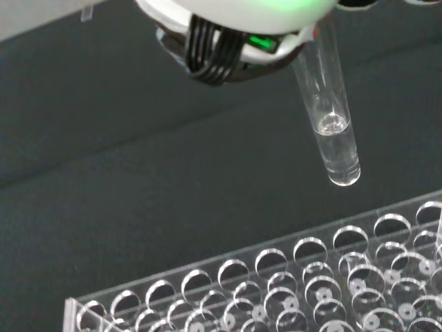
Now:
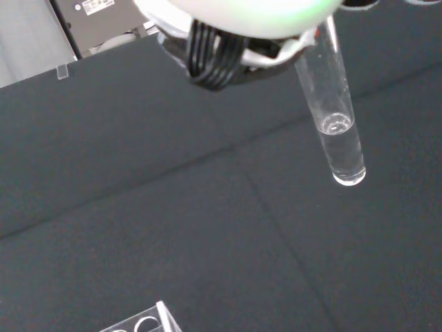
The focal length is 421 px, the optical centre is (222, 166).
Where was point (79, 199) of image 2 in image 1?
[281, 84]
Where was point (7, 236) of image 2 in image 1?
[204, 120]
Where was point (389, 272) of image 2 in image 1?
out of view
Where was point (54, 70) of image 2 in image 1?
out of view
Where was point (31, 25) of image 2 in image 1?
out of view
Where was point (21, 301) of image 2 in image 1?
[228, 186]
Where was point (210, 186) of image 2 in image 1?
out of view
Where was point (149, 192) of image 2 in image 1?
[372, 78]
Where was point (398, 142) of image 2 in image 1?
out of view
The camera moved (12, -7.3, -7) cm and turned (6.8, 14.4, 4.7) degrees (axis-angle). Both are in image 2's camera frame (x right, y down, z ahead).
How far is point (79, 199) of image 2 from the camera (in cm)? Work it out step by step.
Same point in image 1: (281, 84)
Lens distortion: small
Without the rotation = (281, 84) rotated by (-6.8, -14.4, -4.7) degrees = (170, 135)
Shift in x = 170 − 79 = 91 px
Pixels from centre = 170 − 222 = -52 px
Depth = (focal length × move right − pixels from centre × move ahead) ÷ shift = (421 × 12 − (-52) × (-7)) ÷ 91 = (5052 − 364) ÷ 91 = 4688 ÷ 91 = 51.5 cm
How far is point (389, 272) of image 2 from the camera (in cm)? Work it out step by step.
Same point in image 1: out of view, so can't triangulate
Depth ≈ 39.8 cm
